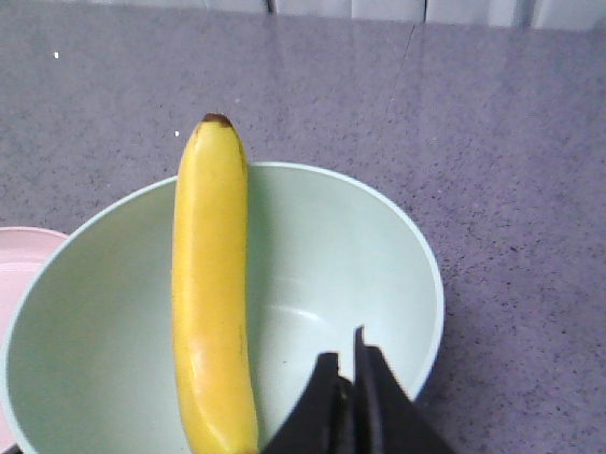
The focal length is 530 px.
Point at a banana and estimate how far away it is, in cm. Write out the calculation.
Position in the image: (210, 302)
Opposite edges: (173, 299), (246, 296)
Size in the image = sqrt((246 - 173)^2 + (299 - 296)^2) = 73 px
Real size ≈ 3.9 cm
Distance = focal length * real size / size in the image = 530 * 3.9 / 73 = 28.3 cm
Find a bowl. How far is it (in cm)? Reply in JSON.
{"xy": [355, 259], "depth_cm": 31.9}
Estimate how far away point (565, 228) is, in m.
0.403
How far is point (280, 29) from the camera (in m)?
0.656
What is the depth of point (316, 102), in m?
0.542
